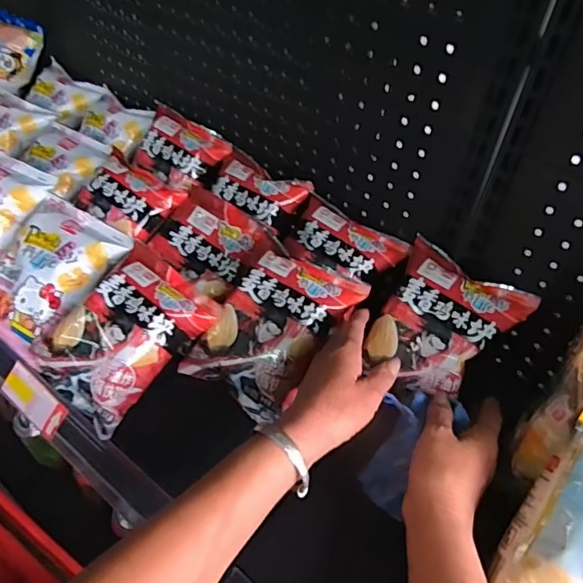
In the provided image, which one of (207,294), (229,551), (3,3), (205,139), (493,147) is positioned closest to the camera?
(229,551)

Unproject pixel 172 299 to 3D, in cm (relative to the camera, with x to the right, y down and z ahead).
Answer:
(-12.3, 0.9, 51.9)

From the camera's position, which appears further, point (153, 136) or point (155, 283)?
point (153, 136)

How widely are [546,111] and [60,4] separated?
2.323ft

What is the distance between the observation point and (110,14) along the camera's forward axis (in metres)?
0.67

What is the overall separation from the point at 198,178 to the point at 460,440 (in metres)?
0.45

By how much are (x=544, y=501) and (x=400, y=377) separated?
0.18m

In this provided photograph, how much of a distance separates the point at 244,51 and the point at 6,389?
456 mm

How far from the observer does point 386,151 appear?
1.710 feet

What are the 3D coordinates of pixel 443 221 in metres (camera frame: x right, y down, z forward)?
(0.159, -0.073, 0.526)

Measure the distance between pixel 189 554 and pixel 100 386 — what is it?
0.21 m

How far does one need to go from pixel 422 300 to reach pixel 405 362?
0.217ft

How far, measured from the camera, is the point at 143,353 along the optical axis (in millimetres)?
498

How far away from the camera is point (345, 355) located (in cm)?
43.8

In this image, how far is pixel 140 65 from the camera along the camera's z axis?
0.69 meters

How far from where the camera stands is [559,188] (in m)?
0.43

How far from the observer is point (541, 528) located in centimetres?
36.0

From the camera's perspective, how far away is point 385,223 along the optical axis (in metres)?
0.58

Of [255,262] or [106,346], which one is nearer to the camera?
[106,346]

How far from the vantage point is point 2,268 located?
0.57 m

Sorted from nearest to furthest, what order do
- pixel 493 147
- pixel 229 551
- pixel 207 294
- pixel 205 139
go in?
1. pixel 229 551
2. pixel 493 147
3. pixel 207 294
4. pixel 205 139

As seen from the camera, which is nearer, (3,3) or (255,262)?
(255,262)

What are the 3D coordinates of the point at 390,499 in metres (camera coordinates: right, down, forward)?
(0.085, 0.179, 0.438)
